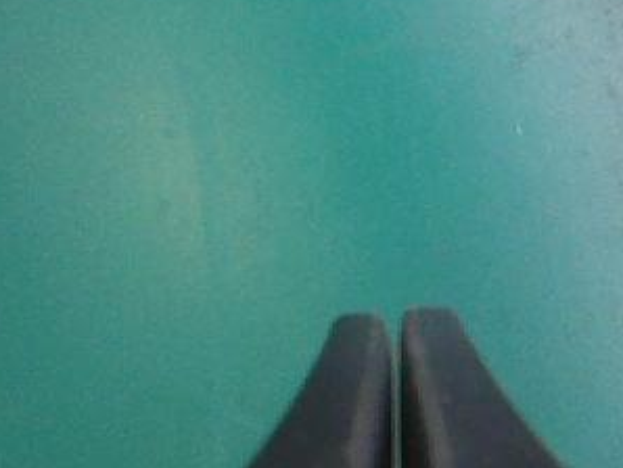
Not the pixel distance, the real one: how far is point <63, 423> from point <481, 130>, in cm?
About 16.8 cm.
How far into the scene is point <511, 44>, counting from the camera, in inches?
About 13.4 in.
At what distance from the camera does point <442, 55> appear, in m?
About 0.348 m.
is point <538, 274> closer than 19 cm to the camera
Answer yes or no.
No.
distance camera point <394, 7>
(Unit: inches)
About 14.2 in.
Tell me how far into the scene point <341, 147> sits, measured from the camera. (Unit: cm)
About 35.1 cm.
